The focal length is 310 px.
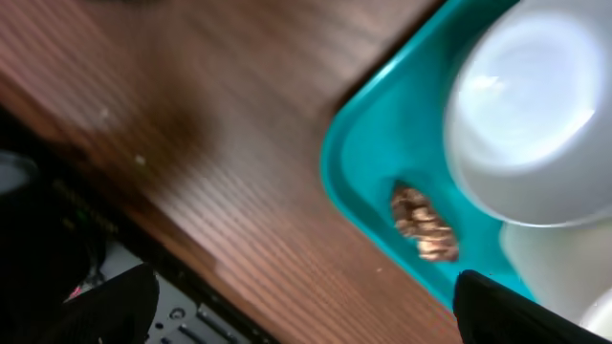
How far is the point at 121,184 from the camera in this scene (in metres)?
0.20

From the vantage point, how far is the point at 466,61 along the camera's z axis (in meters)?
0.17

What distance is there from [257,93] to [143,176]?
0.310ft

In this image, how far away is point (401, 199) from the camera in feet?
0.61

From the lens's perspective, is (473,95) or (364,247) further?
(364,247)

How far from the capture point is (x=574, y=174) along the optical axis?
0.571ft

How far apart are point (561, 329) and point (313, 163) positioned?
153mm

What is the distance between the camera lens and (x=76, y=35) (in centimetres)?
17.2

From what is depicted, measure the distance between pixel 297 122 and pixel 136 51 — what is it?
101mm

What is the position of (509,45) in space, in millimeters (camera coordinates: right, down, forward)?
(112, -71, 171)

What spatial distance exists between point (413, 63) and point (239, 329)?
0.22 meters

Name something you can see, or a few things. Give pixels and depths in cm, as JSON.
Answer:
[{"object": "white bowl", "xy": [521, 114], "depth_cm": 18.5}]

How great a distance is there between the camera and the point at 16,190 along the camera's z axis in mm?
178

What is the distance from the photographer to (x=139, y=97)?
0.18m

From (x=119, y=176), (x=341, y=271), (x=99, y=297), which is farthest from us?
(x=341, y=271)

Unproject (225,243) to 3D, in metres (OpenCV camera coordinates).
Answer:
(-0.059, 0.051, 0.224)

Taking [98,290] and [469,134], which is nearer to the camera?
[98,290]

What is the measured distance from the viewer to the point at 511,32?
16.8cm
